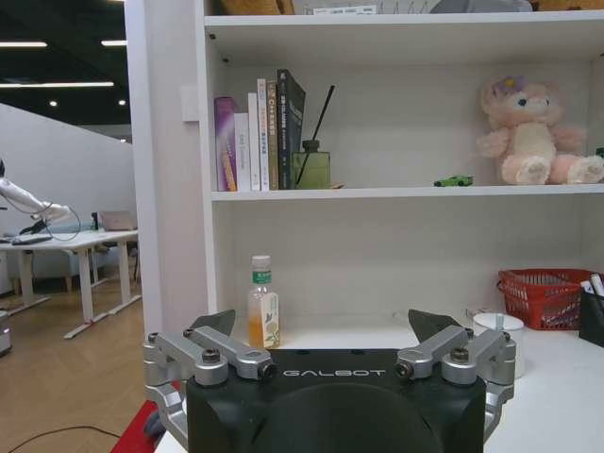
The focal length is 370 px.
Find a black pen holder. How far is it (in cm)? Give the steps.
Pixel: (590, 335)
Endpoints: (591, 293), (591, 342)
Apparent size = 342 - 293 = 49 px
Real size ~ 10.6 cm
Distance from the camera = focal length * real size / apparent size = 370 * 10.6 / 49 = 80.0 cm
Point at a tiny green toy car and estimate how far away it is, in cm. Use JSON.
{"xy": [458, 179], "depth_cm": 80.3}
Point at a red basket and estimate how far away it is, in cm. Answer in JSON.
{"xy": [542, 296], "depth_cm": 86.2}
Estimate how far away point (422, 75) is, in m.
0.975
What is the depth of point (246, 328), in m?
0.958
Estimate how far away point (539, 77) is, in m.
0.978
